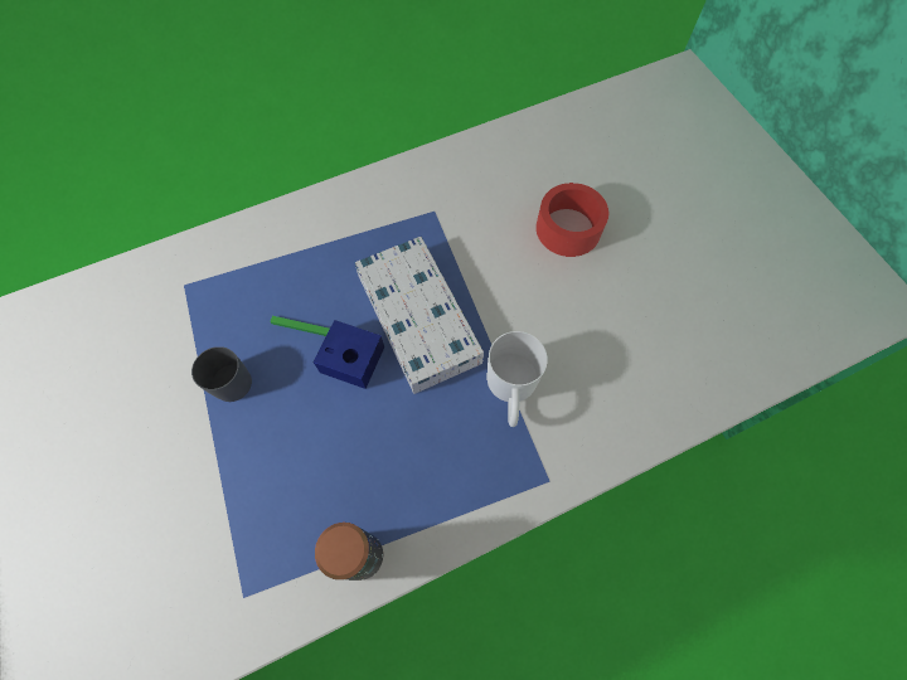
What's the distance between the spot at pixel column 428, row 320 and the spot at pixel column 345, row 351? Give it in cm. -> 12
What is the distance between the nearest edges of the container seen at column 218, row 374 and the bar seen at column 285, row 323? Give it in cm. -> 7
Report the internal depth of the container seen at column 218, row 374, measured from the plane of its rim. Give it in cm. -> 5
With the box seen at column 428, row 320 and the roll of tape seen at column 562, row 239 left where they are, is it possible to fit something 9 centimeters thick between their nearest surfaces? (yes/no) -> yes
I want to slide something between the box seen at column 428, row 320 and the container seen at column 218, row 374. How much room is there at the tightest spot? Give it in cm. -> 19
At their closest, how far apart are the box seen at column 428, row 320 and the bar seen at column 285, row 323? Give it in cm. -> 7
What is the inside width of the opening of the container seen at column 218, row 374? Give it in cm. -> 6
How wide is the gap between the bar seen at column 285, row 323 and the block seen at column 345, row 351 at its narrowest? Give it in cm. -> 1
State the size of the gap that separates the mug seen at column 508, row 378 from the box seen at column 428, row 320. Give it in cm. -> 1
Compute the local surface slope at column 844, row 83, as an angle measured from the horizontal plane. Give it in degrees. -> 90
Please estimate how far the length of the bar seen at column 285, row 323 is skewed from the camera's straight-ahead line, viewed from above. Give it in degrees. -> 77
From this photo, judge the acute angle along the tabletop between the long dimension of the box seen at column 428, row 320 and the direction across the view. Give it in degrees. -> 65
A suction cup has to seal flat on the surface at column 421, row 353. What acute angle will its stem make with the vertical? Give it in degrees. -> 0
